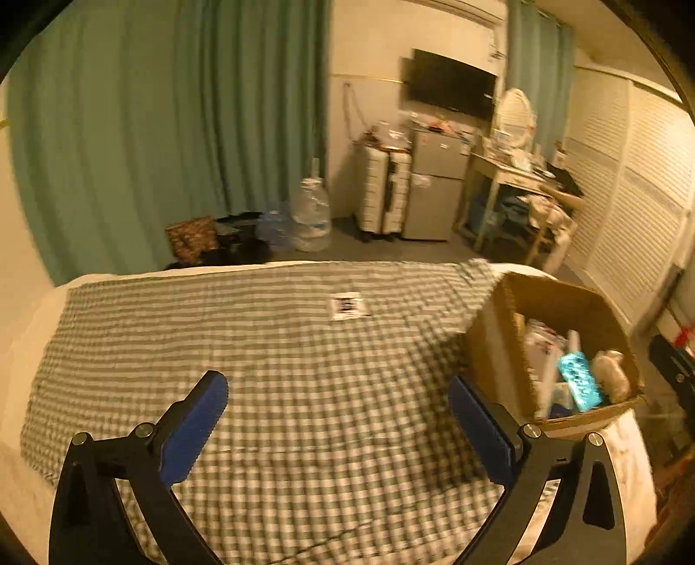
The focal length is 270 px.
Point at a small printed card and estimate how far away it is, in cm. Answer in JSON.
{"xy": [346, 304], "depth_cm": 46.9}
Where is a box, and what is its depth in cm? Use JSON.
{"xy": [493, 344], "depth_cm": 29.7}
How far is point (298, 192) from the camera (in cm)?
149.4
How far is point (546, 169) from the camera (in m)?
1.54
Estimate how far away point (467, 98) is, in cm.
138.4
